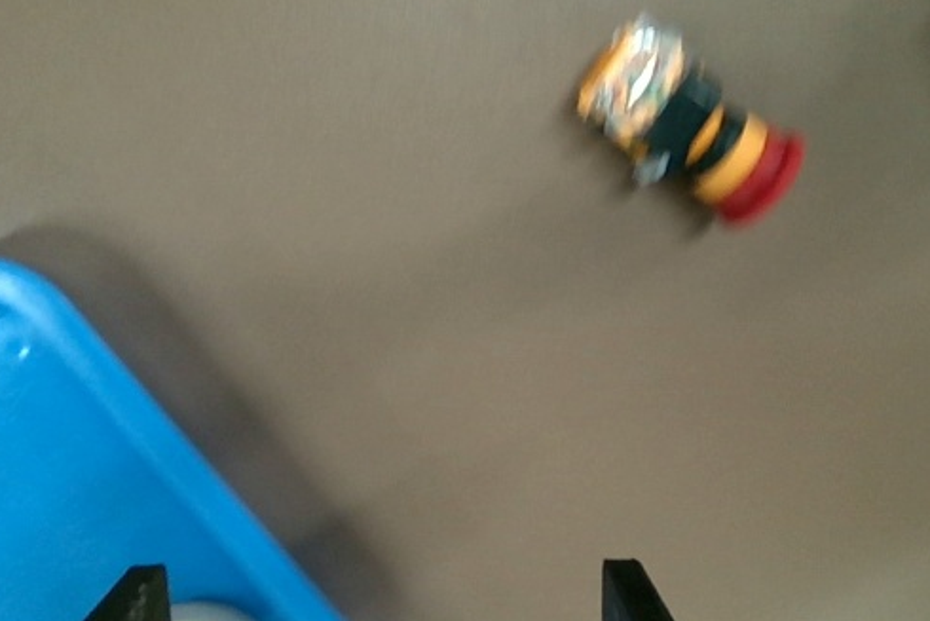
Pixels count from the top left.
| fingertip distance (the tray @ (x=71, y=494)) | 174mm. |
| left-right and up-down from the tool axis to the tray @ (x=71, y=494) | 128mm to the left, 26mm down. |
